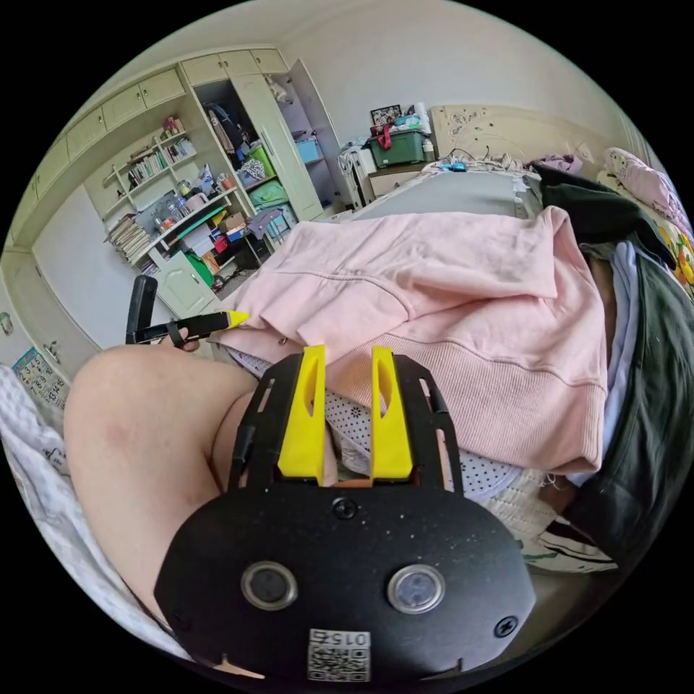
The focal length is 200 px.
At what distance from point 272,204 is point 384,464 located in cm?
293.5

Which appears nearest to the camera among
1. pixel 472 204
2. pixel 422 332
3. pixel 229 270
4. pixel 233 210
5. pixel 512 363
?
pixel 512 363

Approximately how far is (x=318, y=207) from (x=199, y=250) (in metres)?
1.754

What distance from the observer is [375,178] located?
168.5 centimetres

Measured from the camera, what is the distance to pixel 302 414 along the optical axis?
0.077 metres

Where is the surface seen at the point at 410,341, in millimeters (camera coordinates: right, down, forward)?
(66, -11, 208)

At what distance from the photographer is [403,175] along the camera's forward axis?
1.526 m

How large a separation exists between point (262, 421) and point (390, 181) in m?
2.408

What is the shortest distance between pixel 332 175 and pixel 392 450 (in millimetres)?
3707

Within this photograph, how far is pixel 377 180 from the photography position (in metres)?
1.693

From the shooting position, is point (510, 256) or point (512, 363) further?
point (510, 256)

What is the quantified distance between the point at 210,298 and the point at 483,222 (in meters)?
2.488

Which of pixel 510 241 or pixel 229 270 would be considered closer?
pixel 510 241

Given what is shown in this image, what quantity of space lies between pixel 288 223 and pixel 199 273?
4.416 ft

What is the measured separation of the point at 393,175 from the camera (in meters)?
1.571

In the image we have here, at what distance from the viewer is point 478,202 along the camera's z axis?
50.6 centimetres

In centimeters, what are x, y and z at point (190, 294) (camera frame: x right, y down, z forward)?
(-169.1, -61.1, 175.5)

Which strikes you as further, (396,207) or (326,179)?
(326,179)

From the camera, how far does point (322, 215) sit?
2.668 metres

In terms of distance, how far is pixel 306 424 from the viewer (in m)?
0.073

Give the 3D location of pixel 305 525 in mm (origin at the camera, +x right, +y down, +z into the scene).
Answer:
(-11, 45, 41)

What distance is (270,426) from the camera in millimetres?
72

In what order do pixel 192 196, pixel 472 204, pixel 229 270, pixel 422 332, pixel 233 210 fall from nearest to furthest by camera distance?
pixel 422 332 → pixel 472 204 → pixel 192 196 → pixel 233 210 → pixel 229 270
